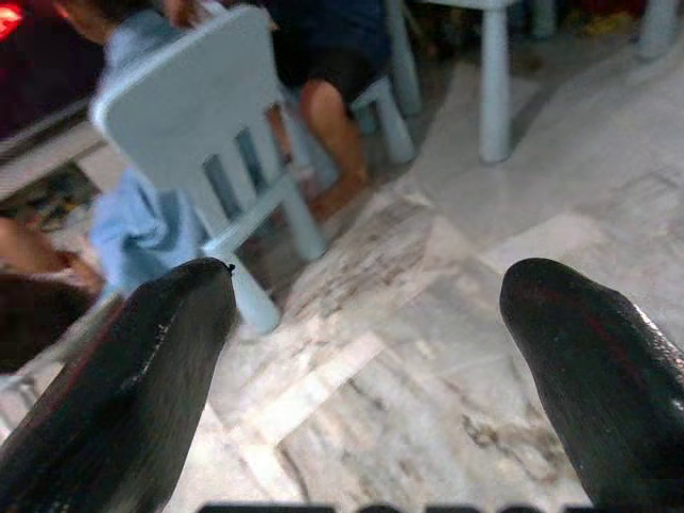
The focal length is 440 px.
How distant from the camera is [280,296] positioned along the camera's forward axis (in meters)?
1.09

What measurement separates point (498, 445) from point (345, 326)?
392mm

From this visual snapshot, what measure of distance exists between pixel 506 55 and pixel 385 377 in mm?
807

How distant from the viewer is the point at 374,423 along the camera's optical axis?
83.1 cm

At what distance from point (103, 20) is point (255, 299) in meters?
0.61

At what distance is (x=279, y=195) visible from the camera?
98.1cm

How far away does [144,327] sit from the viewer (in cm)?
6.6

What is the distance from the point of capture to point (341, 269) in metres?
1.10

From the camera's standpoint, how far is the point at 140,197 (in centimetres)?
82.1

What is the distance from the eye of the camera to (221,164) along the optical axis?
2.694ft

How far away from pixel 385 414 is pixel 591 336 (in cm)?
82.0

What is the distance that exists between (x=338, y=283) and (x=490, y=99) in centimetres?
61.5

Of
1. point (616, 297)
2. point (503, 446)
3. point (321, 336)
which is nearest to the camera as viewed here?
point (616, 297)

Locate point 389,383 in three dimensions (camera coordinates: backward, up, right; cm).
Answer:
(-87.4, -25.3, 9.0)

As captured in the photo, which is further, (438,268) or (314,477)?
(438,268)

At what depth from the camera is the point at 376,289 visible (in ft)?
3.38

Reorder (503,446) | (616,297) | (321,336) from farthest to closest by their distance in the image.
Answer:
(321,336), (503,446), (616,297)

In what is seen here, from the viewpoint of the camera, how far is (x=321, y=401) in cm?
88.8

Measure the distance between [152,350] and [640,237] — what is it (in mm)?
1106

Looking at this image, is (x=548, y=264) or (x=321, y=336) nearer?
(x=548, y=264)

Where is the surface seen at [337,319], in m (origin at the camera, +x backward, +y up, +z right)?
(-1.005, -0.142, -0.017)

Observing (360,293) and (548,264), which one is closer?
(548,264)

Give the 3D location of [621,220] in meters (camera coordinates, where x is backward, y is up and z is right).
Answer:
(-0.980, 0.084, 0.629)
